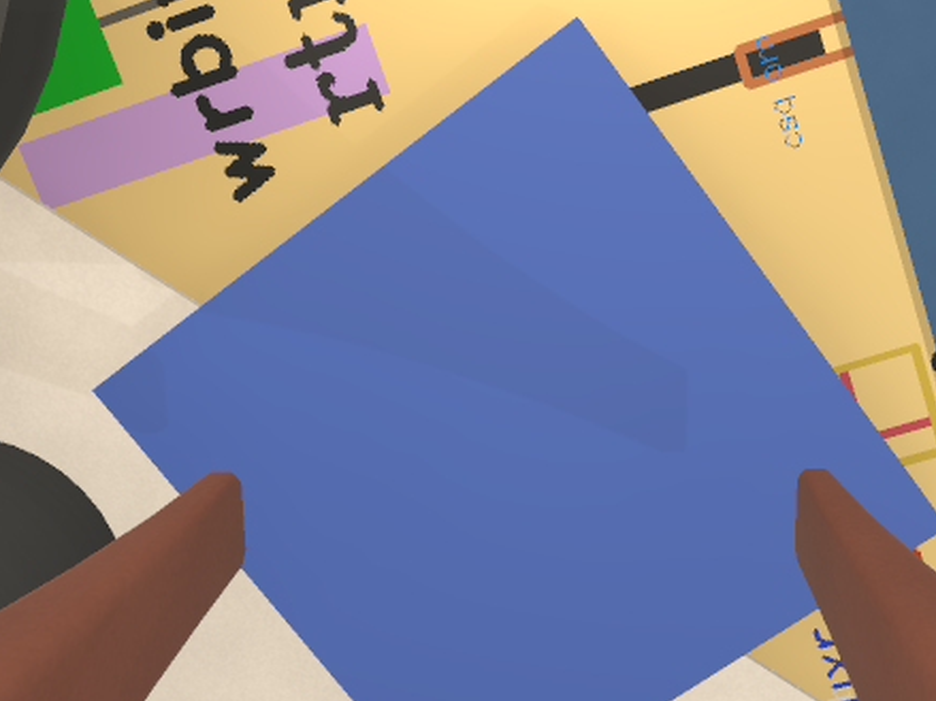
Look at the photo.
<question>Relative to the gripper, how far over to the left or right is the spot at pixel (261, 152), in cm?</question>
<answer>4.5cm left or so.</answer>
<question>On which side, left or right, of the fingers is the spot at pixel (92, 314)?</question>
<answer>Left, judging by the image.</answer>
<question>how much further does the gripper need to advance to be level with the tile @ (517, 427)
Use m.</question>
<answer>Estimated 0.023m.</answer>
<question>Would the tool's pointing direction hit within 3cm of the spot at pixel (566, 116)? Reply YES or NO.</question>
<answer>NO</answer>
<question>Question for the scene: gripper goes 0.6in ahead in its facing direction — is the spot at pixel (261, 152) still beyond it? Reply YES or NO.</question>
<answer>YES</answer>
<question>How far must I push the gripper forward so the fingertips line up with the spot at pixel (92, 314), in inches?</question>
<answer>I'd say 1.3in.</answer>
